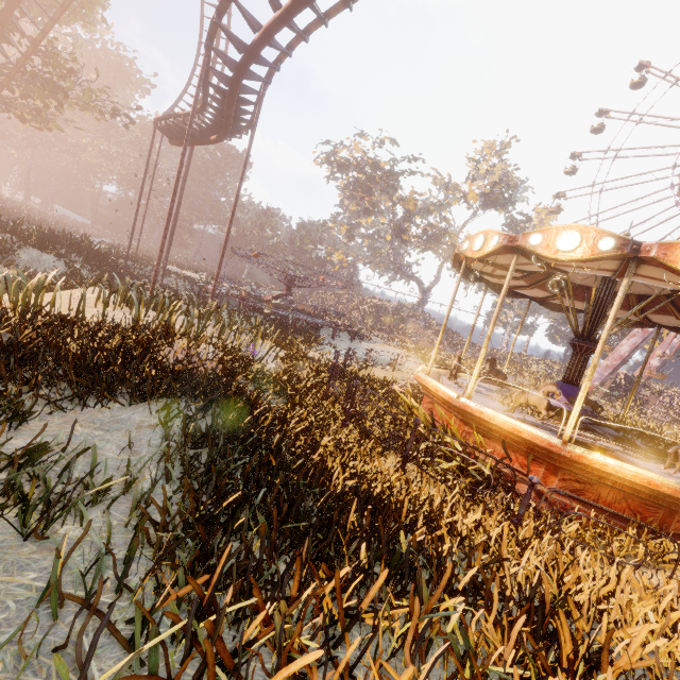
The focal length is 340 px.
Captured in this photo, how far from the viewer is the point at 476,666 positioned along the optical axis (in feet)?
4.26

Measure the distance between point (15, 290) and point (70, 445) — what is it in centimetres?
547

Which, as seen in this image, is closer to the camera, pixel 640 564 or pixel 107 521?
pixel 107 521

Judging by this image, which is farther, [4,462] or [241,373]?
[241,373]

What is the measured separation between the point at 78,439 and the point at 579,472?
24.6ft

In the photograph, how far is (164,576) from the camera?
1.87m

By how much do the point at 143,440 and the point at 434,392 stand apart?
648 cm

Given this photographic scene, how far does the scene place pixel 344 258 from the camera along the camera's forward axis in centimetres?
6066

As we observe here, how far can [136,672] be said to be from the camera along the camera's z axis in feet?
4.15

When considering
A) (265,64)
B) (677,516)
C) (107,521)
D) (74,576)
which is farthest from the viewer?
(265,64)

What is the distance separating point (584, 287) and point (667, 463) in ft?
18.3

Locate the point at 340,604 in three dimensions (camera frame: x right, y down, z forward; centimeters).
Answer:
(0, 145, 186)

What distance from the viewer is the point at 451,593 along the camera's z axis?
247cm

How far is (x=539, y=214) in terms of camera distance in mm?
72625

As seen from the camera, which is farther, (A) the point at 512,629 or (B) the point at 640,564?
(B) the point at 640,564

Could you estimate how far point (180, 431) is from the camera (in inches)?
169

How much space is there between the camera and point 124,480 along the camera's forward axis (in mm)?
3033

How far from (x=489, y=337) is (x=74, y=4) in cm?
3575

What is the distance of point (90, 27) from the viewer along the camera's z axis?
23891 mm

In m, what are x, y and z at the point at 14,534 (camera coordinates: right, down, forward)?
(-1.89, 1.13, 1.97)

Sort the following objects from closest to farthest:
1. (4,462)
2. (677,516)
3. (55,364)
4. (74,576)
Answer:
(74,576)
(4,462)
(55,364)
(677,516)

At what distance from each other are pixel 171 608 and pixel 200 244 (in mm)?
85626

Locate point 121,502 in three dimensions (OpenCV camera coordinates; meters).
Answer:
(-1.74, 1.29, 2.71)
